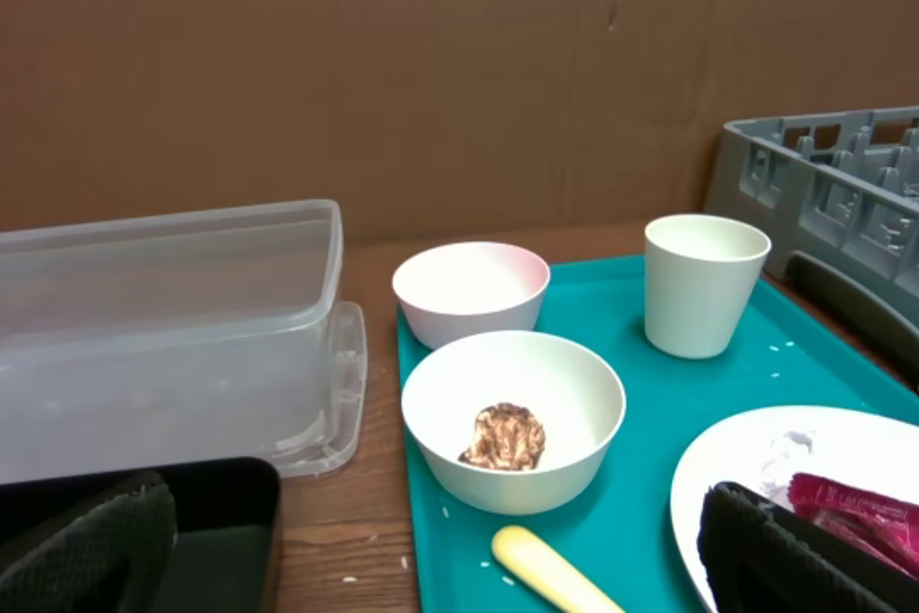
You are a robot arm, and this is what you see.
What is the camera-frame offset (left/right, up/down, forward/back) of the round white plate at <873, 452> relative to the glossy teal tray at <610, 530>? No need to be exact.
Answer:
right by 14 centimeters, up by 3 centimeters, forward by 1 centimeter
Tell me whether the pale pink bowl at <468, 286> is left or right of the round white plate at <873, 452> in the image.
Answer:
left
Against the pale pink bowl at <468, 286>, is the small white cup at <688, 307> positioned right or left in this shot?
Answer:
right
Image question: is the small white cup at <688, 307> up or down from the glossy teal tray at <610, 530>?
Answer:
up
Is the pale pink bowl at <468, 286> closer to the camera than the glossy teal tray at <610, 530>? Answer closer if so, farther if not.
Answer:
farther
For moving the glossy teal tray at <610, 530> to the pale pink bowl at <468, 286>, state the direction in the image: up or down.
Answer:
up
